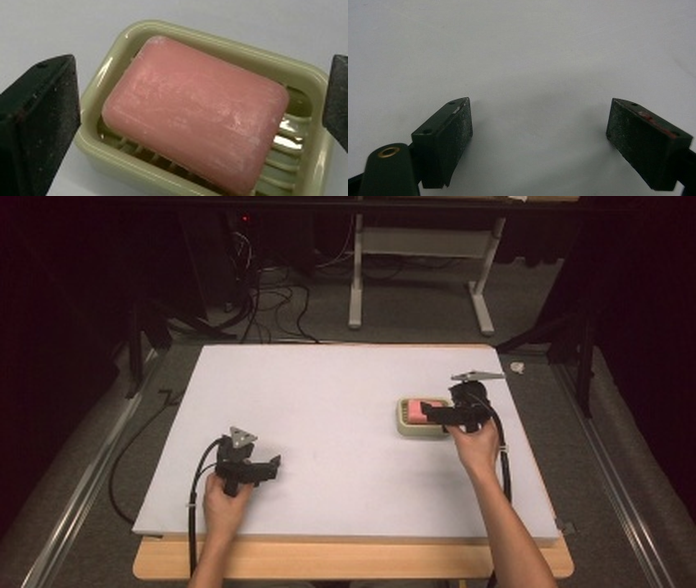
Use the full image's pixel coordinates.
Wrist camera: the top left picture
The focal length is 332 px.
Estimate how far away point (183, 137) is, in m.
0.144
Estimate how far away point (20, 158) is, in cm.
6.8
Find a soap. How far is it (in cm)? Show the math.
Pixel: (198, 108)
Endpoints: (124, 73), (270, 145)
Size in the image = √((270 − 124)² + (145 − 73)²) = 163 px
True size ≈ 7.4 cm
Depth = focal length × true size ÷ size in the image = 332 × 7.4 ÷ 163 = 15.1 cm
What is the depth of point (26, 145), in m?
0.068
